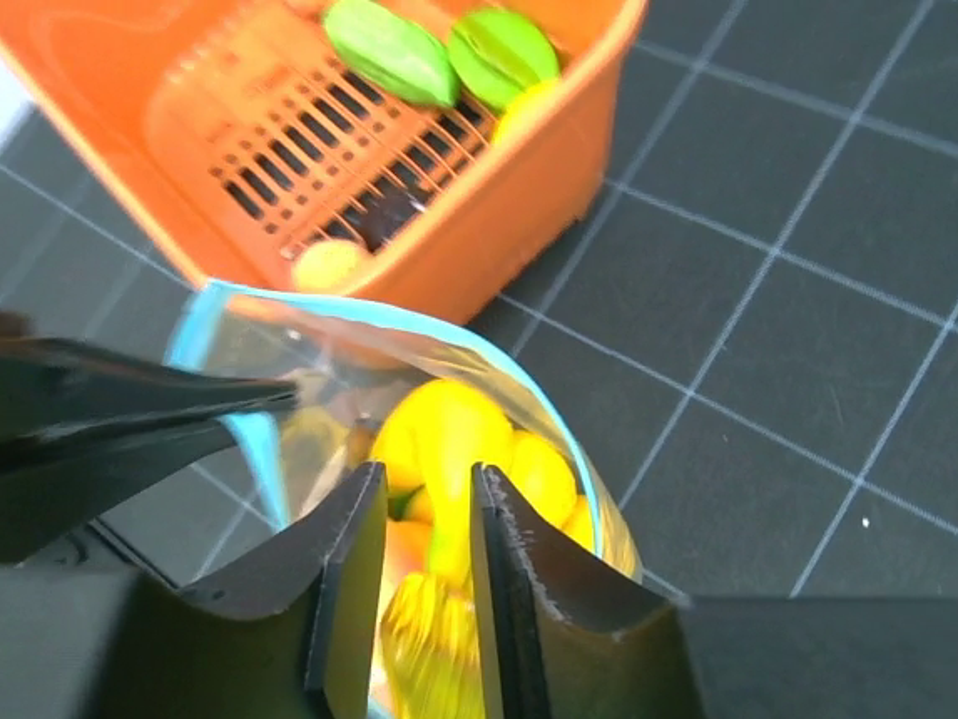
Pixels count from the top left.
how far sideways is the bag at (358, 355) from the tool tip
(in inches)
My estimate is 1.0in left.
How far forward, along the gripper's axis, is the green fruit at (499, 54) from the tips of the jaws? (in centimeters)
It's 35.5cm.
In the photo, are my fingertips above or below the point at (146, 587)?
The fingertips appear above the point at (146, 587) in the photo.
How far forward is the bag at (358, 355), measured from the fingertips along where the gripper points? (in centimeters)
8.3cm ahead.
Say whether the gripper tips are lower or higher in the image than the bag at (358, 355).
In the image, the gripper tips appear lower than the bag at (358, 355).
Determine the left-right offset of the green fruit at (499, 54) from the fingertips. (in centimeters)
Maybe 4.1cm right.
